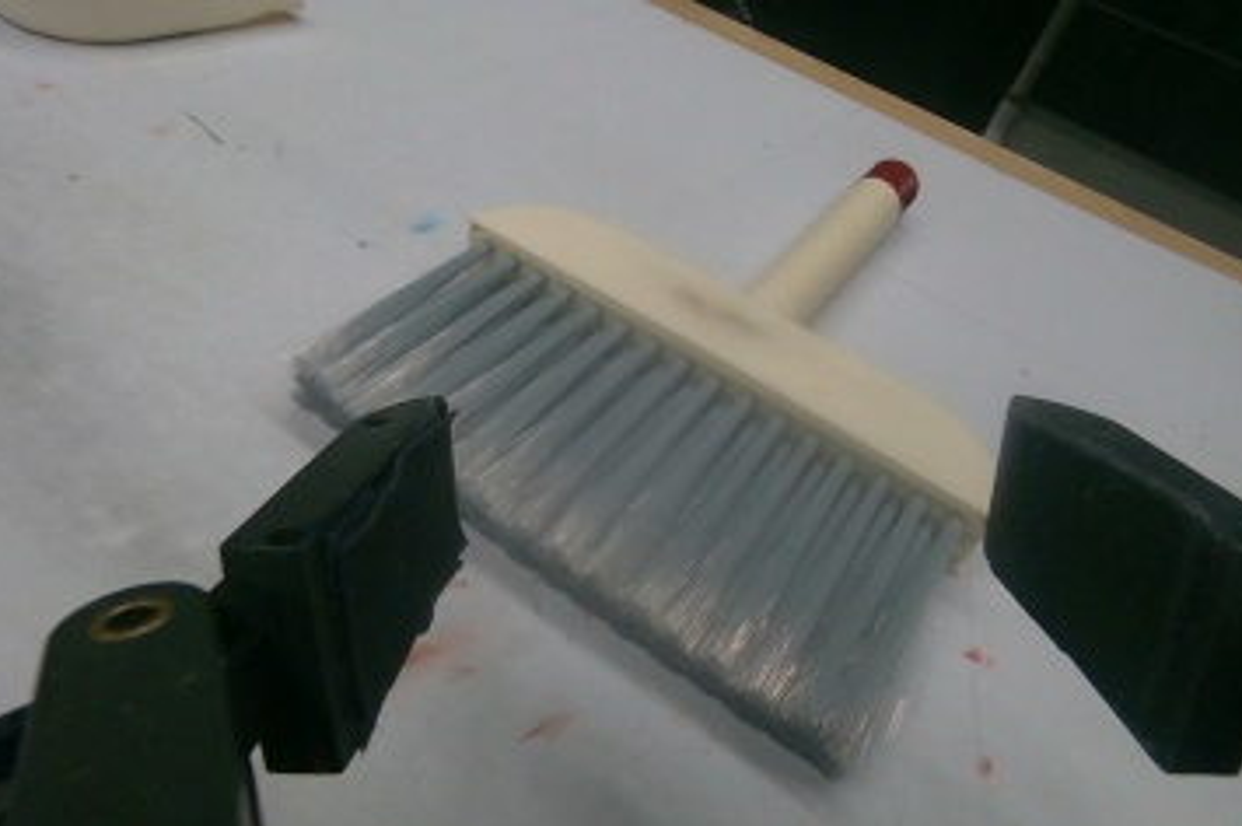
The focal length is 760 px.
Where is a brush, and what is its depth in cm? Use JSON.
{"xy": [694, 404], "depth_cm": 18.7}
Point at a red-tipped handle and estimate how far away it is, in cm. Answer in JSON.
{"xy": [844, 225], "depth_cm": 26.7}
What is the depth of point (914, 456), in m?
0.183
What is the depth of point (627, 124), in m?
0.329
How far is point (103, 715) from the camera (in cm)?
5.3
